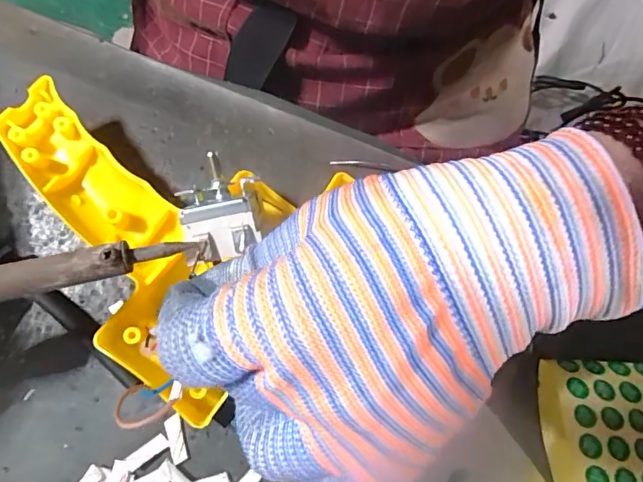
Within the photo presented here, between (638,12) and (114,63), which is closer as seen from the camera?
(114,63)

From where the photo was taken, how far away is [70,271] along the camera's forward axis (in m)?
0.163

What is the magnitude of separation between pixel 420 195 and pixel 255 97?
0.515ft

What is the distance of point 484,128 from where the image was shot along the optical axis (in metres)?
0.359

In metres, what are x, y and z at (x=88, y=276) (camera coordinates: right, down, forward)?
(-0.081, 0.012, 0.164)

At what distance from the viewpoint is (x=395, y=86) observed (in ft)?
1.007

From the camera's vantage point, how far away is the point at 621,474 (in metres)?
0.192

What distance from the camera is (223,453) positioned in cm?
21.5

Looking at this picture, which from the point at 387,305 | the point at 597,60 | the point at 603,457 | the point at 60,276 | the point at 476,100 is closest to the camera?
the point at 387,305

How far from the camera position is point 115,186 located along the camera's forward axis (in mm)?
217

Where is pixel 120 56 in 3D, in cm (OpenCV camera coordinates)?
(-11.0, -10.1, 25.9)

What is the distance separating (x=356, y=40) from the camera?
0.289 meters

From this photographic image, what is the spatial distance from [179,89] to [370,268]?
0.187m

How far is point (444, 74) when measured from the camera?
316 mm

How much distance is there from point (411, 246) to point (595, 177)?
52mm

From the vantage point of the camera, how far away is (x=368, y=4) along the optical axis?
0.231 metres

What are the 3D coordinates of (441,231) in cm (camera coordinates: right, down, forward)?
(3.1, -0.2, 12.2)

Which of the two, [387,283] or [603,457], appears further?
[603,457]

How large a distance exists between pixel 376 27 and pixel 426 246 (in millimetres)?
167

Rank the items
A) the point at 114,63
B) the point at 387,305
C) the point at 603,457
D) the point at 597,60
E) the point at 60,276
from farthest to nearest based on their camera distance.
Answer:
1. the point at 597,60
2. the point at 114,63
3. the point at 603,457
4. the point at 60,276
5. the point at 387,305

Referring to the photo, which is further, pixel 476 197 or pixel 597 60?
pixel 597 60

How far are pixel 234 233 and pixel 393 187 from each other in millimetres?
70

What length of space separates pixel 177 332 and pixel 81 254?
0.195 ft
